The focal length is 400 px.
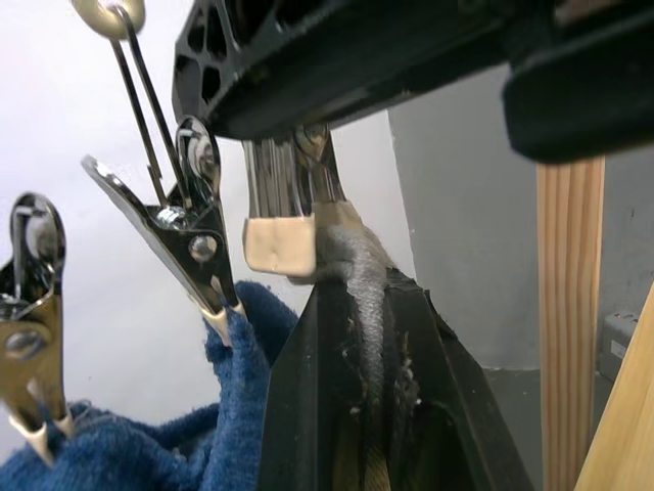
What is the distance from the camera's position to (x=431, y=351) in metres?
0.07

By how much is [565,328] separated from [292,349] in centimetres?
35.6

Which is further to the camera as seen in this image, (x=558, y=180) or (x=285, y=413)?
(x=558, y=180)

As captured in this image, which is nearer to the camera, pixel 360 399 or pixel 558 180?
pixel 360 399

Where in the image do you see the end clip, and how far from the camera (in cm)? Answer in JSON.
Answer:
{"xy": [291, 220], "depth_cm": 9.3}

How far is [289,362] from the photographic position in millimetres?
67

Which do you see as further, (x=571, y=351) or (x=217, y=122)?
(x=571, y=351)

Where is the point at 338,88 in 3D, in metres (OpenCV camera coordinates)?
(0.003, -0.026, 0.069)

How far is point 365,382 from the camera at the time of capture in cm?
6.4

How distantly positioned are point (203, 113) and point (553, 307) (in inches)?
13.81

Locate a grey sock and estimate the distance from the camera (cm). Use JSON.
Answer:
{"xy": [357, 272], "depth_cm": 8.3}

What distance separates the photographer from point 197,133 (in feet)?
0.31

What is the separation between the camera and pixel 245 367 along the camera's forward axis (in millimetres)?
89

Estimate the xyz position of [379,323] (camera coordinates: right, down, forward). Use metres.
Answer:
(0.010, 0.015, 0.073)

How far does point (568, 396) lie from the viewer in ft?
1.24

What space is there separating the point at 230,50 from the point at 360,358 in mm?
57

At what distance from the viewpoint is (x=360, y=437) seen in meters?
0.06

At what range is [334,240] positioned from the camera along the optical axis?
0.299ft
